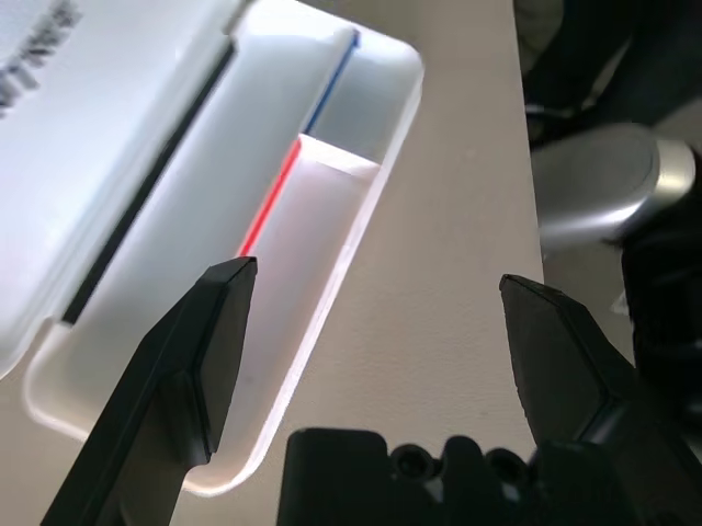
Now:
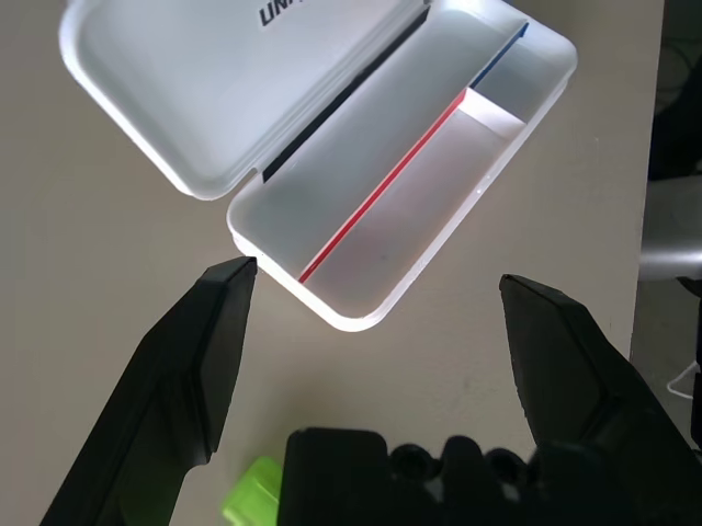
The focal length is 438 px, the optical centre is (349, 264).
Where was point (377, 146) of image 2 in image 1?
[211, 233]
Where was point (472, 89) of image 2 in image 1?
[308, 133]
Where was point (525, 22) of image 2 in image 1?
[354, 31]
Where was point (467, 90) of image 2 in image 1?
[303, 136]
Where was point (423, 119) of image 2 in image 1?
[261, 183]
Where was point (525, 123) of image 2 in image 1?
[381, 158]
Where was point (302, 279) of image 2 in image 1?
hidden
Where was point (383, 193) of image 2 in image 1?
hidden
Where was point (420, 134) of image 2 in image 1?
[261, 203]
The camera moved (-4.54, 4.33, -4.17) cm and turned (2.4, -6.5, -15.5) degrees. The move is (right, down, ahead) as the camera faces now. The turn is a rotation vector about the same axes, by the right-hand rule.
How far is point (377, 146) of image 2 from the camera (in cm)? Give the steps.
Same point in image 1: (211, 233)
Lens distortion: small
With the camera's turn undone = (211, 233) rotated by (-2.4, 6.5, 15.5) degrees = (274, 224)
Parallax in x = 274 − 377 = -103 px
Pixels from centre = 274 − 349 = -75 px
Depth = (focal length × move right − pixels from centre × move ahead) ÷ parallax = (438 × (-4.54) − (-75) × (-4.17)) ÷ (-103) = (-1988.52 − 312.75) ÷ (-103) = -2301.27 ÷ (-103) = 22.3 cm
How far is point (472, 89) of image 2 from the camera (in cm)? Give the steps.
Same point in image 1: (308, 133)
Lens distortion: small
With the camera's turn undone = (308, 133) rotated by (-2.4, 6.5, 15.5) degrees = (391, 153)
Parallax in x = 391 − 472 = -81 px
Pixels from centre = 391 − 349 = 42 px
Depth = (focal length × move right − pixels from centre × move ahead) ÷ parallax = (438 × (-4.54) − 42 × (-4.17)) ÷ (-81) = (-1988.52 − (-175.14)) ÷ (-81) = -1813.38 ÷ (-81) = 22.4 cm
